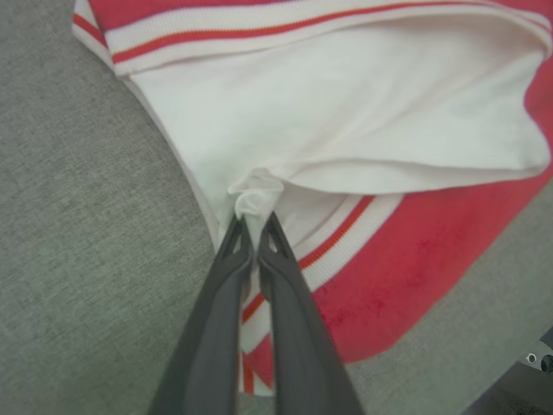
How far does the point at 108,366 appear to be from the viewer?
0.099 m

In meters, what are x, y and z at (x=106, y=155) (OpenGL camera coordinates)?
(-0.067, 0.020, -0.102)

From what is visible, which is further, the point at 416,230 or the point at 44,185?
the point at 416,230

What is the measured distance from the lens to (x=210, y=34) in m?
0.101

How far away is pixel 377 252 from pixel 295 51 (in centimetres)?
8.6

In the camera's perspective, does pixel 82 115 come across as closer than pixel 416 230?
Yes

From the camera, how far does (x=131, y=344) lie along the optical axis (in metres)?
0.101

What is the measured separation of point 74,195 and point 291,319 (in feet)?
0.304

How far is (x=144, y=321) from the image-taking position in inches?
4.02

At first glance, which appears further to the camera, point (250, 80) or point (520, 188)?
point (520, 188)

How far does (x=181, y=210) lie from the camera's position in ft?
0.349

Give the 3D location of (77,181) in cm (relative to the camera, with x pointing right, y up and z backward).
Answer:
(-7.7, 1.0, -10.0)

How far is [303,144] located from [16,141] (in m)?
0.112

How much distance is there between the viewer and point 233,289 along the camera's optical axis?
70 millimetres

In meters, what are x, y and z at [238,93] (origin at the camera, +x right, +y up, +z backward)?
(-0.014, 0.043, -0.103)

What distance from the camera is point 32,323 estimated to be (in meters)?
0.094

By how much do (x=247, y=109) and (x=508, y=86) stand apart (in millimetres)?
105

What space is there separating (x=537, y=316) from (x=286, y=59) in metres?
0.165

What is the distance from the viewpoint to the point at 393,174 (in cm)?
11.2

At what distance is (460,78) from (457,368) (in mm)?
124

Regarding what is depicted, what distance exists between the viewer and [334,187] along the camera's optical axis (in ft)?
0.358
